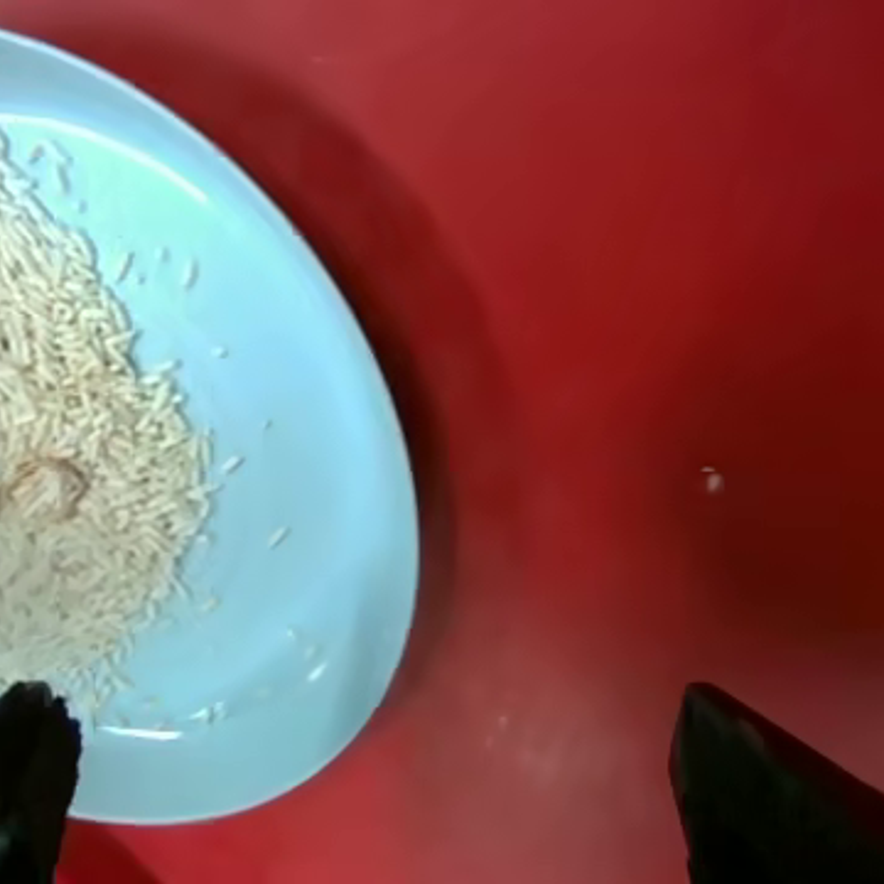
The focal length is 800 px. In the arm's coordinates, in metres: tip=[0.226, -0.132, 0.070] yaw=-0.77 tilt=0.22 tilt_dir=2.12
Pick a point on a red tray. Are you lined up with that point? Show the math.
Red tray: pixel (669, 212)
Spot straight below the gripper: (445, 468)
Error right in the image: about 0.037 m
Error up in the image: about 0.052 m
Image right, in the arm's axes = (cos(yaw), sin(yaw)) = (cos(-0.77), sin(-0.77)) = (0.718, -0.696)
Image up, in the arm's axes = (-sin(yaw), cos(yaw)) = (0.696, 0.718)
Move = error right * image right + error up * image up = 0.037 * (0.718, -0.696) + 0.052 * (0.696, 0.718) = (0.063, 0.012) m
Target = tip + move = (0.226, -0.132) + (0.063, 0.012) = (0.289, -0.120) m
Distance to move = sqrt(0.063^2 + 0.012^2) = 0.064 m
Lined up (within 0.02 m)? 0.064 >= 0.02, so no
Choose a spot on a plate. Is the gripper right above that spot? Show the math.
Plate: pixel (286, 654)
Spot straight below the gripper: (445, 468)
Error right in the image: about -0.035 m
Error up in the image: about -0.052 m
Image right, in the arm's axes = (cos(yaw), sin(yaw)) = (cos(-0.77), sin(-0.77)) = (0.718, -0.696)
Image up, in the arm's axes = (-sin(yaw), cos(yaw)) = (0.696, 0.718)
Move = error right * image right + error up * image up = -0.035 * (0.718, -0.696) + (-0.052) * (0.696, 0.718) = (-0.061, -0.013) m
Target = tip + move = (0.226, -0.132) + (-0.061, -0.013) = (0.165, -0.145) m
Distance to move = sqrt((-0.061)^2 + (-0.013)^2) = 0.062 m
Lined up (within 0.02 m)? 0.062 >= 0.02, so no
